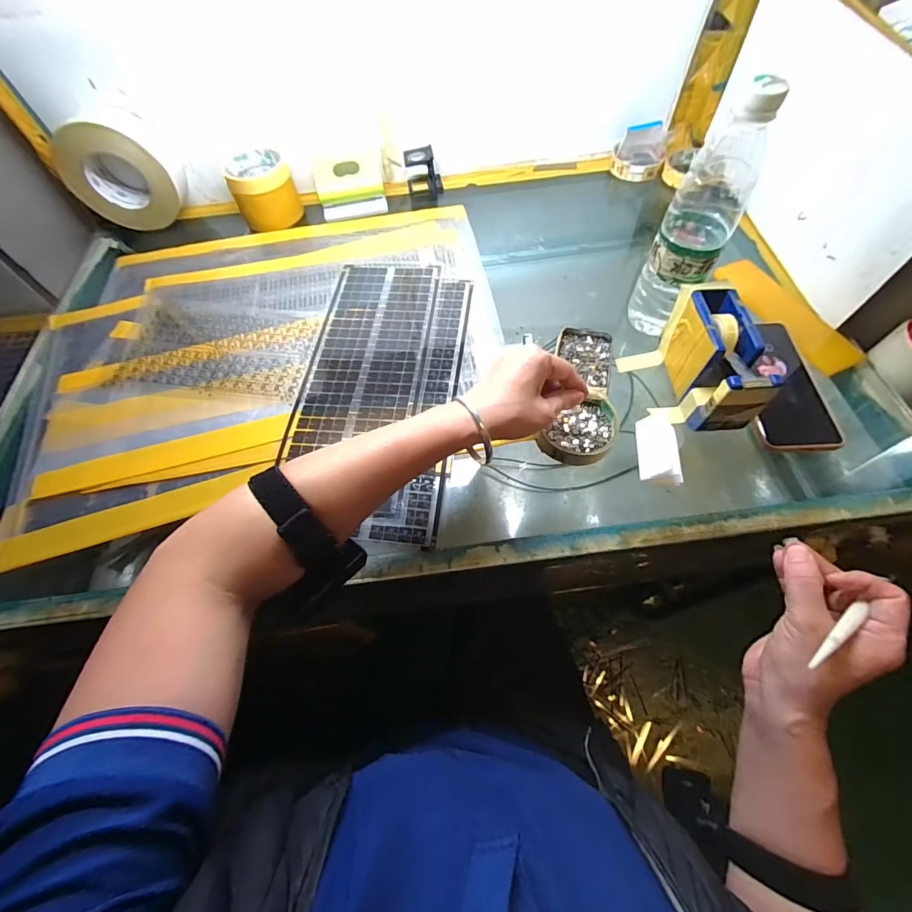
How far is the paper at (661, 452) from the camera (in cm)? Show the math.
Edges: (657, 410), (664, 483)
True size: about 7.0 cm
Size in pixels = sqrt((664 - 657)^2 + (483 - 410)^2) = 73 px
Focal length: about 410 px
Distance = focal length * true size / size in pixels = 410 * 7.0 / 73 = 39.3 cm
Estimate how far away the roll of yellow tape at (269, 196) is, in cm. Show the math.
Edges: (248, 150), (278, 230)
True size: about 12.8 cm
Size in pixels = sqrt((278 - 248)^2 + (230 - 150)^2) = 85 px
Distance = focal length * true size / size in pixels = 410 * 12.8 / 85 = 61.7 cm
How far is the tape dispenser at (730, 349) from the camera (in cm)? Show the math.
Edges: (715, 285), (715, 431)
True size: about 14.6 cm
Size in pixels = 431 - 285 = 146 px
Distance = focal length * true size / size in pixels = 410 * 14.6 / 146 = 41.0 cm
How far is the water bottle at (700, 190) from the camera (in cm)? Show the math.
Edges: (774, 74), (644, 334)
True size: about 28.1 cm
Size in pixels = sqrt((774 - 644)^2 + (334 - 74)^2) = 291 px
Distance = focal length * true size / size in pixels = 410 * 28.1 / 291 = 39.6 cm
